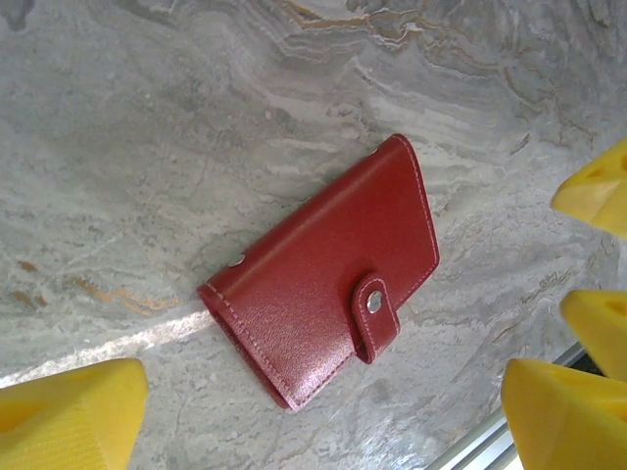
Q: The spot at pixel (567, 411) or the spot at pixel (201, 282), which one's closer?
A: the spot at pixel (567, 411)
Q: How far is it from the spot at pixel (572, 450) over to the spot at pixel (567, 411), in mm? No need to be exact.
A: 7 mm
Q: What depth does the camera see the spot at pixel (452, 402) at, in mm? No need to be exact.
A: 252 mm
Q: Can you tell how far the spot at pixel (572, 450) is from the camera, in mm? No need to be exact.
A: 68 mm
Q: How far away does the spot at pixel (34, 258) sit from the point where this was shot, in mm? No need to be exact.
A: 108 mm
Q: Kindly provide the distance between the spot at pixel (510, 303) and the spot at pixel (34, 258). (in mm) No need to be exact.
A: 276 mm
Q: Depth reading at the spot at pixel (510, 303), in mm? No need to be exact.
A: 272 mm
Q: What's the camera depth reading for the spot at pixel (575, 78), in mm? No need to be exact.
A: 265 mm
